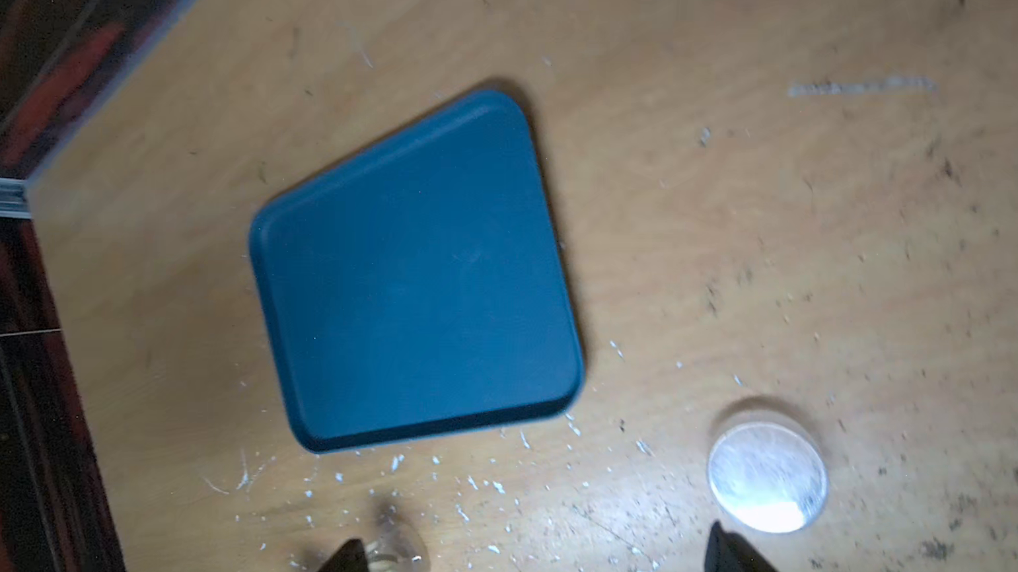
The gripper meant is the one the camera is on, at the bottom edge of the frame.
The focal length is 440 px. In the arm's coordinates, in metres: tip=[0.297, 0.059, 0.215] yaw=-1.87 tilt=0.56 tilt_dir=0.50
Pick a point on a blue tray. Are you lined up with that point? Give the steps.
Blue tray: at (408, 260)
Where the gripper would land: (671, 366)
Error right in the picture: about -0.207 m
Error up in the picture: about 0.063 m
Picture right, in the arm's axes = (cos(yaw), sin(yaw)) = (cos(-1.87), sin(-1.87)) = (-0.295, -0.956)
Picture up, in the arm's axes = (-sin(yaw), cos(yaw)) = (0.956, -0.295)
Move = error right * picture right + error up * picture up = -0.207 * (-0.295, -0.956) + 0.063 * (0.956, -0.295) = (0.121, 0.179) m
Goal = tip + move = (0.297, 0.059) + (0.121, 0.179) = (0.418, 0.238) m
Length of the move = sqrt(0.121^2 + 0.179^2) = 0.216 m
Lined up (within 0.02 m)? 0.216 >= 0.02, so no
